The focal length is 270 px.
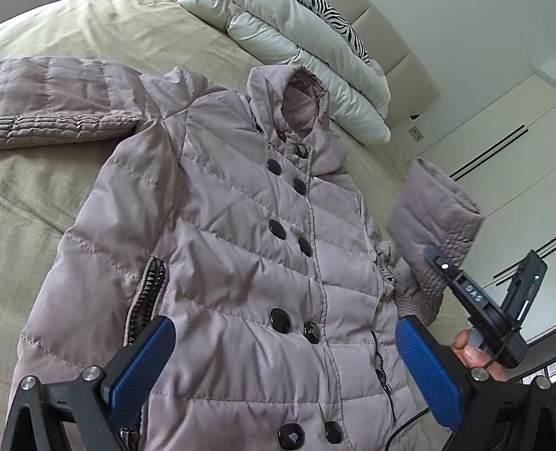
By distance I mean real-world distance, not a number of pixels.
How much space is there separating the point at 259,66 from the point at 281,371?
77.4 centimetres

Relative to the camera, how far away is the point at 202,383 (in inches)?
5.71

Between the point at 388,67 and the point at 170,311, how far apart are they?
196.2 cm

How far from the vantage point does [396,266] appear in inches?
19.94

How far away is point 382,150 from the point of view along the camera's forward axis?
1238 millimetres

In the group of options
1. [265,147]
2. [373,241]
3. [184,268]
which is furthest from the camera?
[373,241]

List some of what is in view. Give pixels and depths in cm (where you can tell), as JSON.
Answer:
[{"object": "beige bed sheet", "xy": [22, 207]}, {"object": "raised sleeve", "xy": [432, 216]}, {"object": "mauve quilted coat", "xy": [239, 251], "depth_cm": 24.2}, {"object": "folded white duvet", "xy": [292, 32], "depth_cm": 69.3}]

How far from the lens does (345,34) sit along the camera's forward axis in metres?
0.736

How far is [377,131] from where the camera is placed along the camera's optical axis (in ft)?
2.979

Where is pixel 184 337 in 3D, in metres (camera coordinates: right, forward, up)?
(-0.062, 0.155, -0.072)

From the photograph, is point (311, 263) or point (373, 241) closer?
point (311, 263)

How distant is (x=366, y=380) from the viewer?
258 mm

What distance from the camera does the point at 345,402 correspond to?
0.224 metres

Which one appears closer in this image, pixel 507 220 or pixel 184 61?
pixel 184 61

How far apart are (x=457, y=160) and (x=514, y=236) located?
891 mm

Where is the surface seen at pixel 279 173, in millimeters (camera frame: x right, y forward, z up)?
(2, 382, 75)

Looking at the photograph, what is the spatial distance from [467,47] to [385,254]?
2141mm

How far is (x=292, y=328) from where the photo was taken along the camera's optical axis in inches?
9.69
